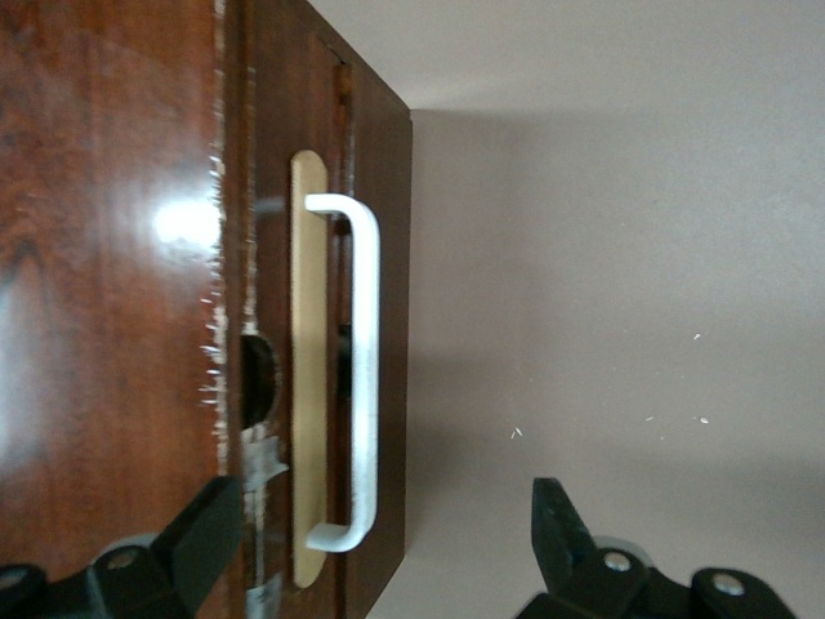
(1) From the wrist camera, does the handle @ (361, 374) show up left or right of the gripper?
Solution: Left.
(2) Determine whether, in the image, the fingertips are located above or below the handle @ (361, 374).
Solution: Below.
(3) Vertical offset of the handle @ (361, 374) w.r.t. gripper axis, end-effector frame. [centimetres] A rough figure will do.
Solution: 3 centimeters up.
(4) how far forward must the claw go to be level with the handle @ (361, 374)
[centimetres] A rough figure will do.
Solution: About 6 centimeters.
